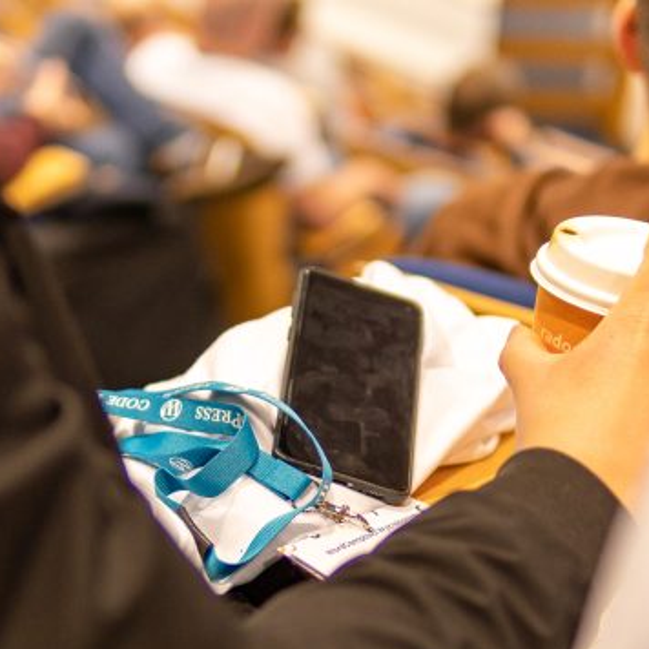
The smartphone measures 3.2 inches across.
The white name badge lies at roughly 39.7 inches from the camera.
Looking through the camera, the takeaway coffee cup is about 39.6 inches away.
